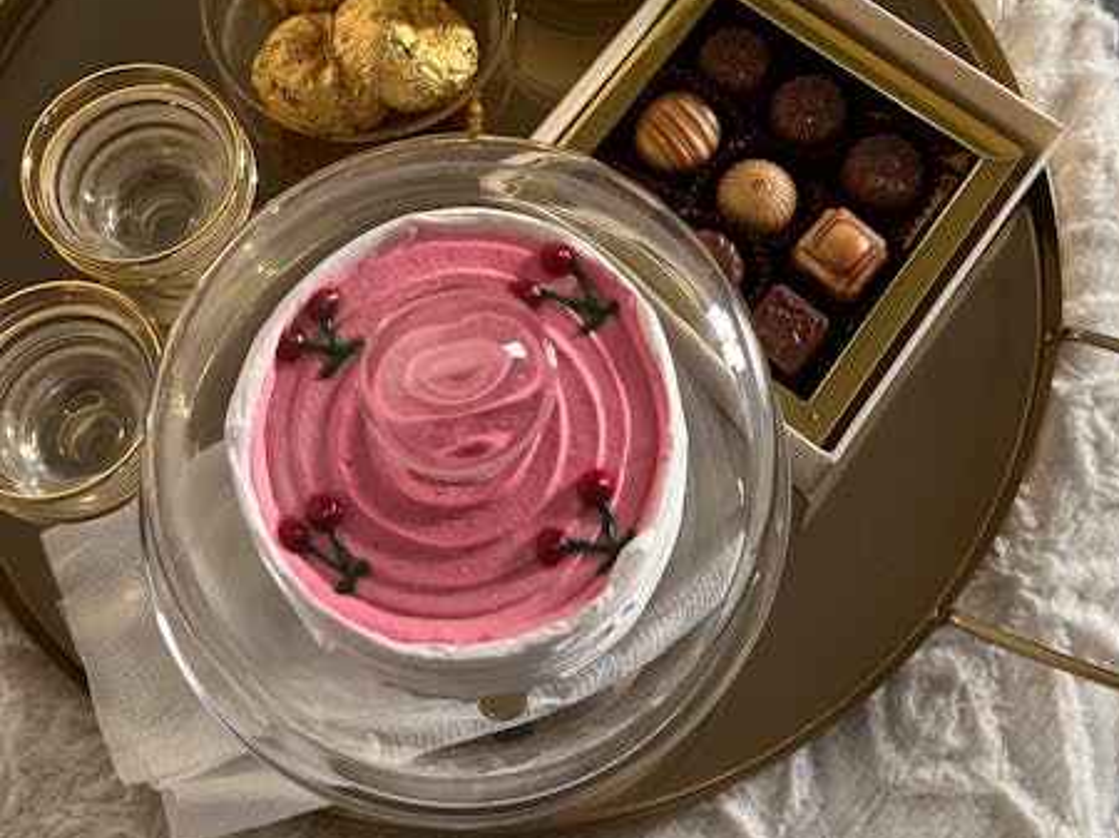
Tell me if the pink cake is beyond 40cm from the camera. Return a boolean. True
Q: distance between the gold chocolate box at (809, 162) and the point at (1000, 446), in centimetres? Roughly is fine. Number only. 12
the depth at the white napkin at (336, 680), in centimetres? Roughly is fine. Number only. 95
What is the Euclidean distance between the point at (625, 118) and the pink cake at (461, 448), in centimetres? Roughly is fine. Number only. 17
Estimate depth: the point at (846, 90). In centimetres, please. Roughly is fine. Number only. 106
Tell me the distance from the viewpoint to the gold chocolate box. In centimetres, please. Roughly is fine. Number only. 106
